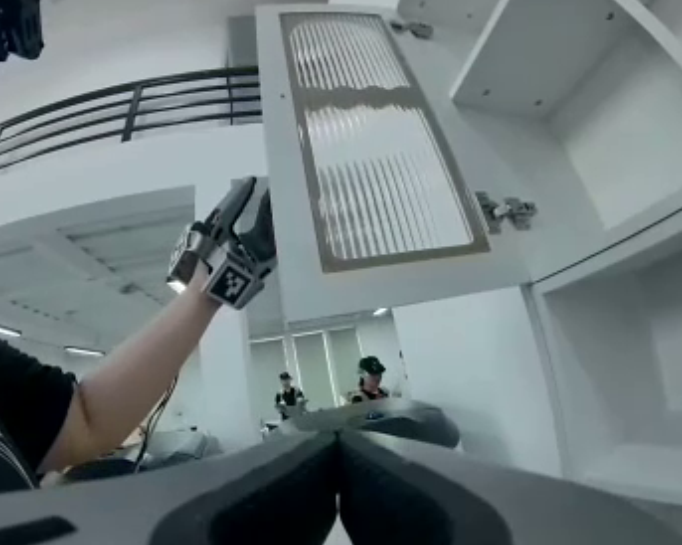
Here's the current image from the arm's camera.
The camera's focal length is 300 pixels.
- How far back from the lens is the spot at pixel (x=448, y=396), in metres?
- 1.013 m
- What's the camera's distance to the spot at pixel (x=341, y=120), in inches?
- 15.5 in
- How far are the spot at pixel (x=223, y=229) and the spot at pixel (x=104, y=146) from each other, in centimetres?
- 248.8 cm
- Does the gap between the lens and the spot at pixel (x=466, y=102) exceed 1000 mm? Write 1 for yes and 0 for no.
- 0
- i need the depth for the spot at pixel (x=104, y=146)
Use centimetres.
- 192.6 cm
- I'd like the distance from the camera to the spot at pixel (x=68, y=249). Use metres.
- 2.146 m
